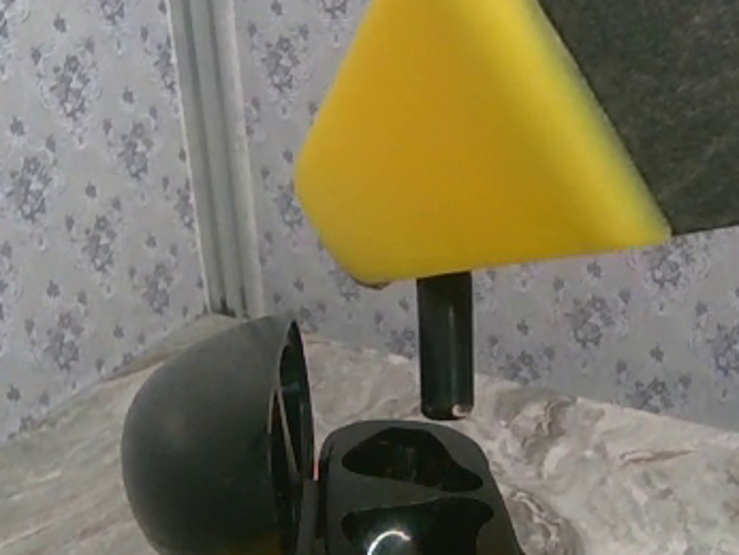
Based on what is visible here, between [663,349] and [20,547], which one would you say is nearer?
[20,547]

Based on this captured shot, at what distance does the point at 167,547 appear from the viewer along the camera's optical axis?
7.3 cm

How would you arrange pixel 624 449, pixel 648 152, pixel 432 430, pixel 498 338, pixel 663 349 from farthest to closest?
pixel 498 338 → pixel 663 349 → pixel 624 449 → pixel 432 430 → pixel 648 152

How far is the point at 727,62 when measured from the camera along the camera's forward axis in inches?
2.55

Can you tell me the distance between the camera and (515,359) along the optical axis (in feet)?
2.441

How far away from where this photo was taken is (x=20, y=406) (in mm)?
663

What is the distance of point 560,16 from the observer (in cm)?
6.7

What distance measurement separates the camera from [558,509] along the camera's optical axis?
0.524 metres

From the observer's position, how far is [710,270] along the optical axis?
63.2 centimetres

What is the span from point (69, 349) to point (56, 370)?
2.1cm

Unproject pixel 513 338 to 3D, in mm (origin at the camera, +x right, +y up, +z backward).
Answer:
(128, -54, -738)

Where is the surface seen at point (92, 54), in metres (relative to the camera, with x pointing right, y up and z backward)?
(-0.219, 0.176, -0.683)

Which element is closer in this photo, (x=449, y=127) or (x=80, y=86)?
(x=449, y=127)

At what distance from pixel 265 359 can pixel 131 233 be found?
0.693 meters

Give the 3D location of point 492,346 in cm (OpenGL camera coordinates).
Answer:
(11.1, -6.3, -75.1)

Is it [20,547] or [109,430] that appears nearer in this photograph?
[20,547]

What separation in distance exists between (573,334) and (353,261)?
0.641 m

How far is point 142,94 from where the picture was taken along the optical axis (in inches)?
28.97

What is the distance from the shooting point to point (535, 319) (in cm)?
72.0

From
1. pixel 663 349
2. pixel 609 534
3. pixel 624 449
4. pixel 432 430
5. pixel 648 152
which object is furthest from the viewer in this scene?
pixel 663 349

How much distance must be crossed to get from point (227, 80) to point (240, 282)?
0.199 meters

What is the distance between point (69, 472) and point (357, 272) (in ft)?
1.800

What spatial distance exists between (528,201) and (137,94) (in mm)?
706
